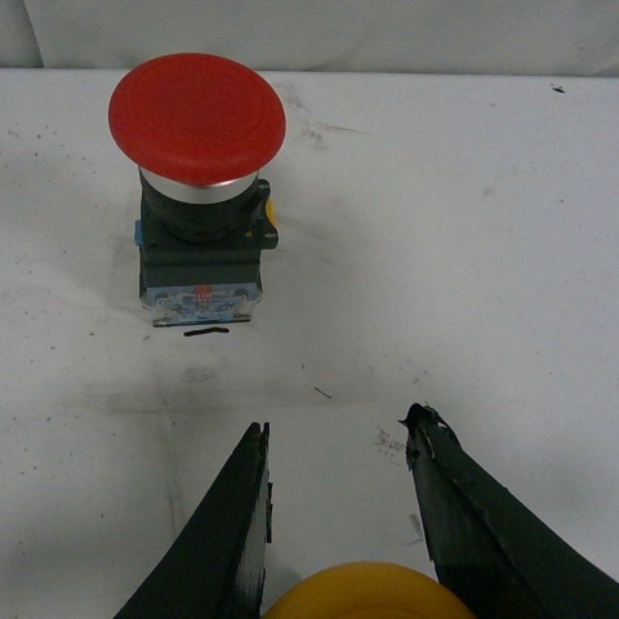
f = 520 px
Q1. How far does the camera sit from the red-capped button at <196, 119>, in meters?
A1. 0.110

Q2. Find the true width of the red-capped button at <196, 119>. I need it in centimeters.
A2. 3.7

